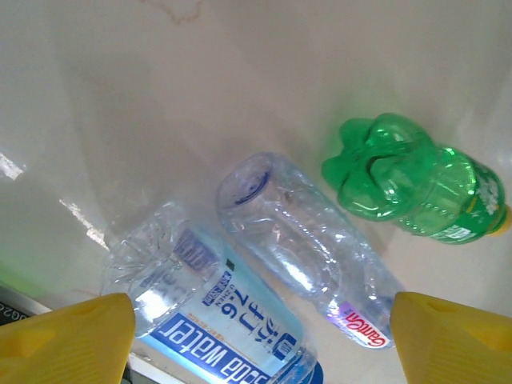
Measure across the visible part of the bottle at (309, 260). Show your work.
Actual size ≈ 5.1 cm
Edge pixels: (287, 285), (347, 220)
Apparent size = √((347 − 287)² + (285 − 220)²) = 88 px
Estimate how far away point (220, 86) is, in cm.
16.3
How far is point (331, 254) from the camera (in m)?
0.17
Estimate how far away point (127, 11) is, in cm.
13.8
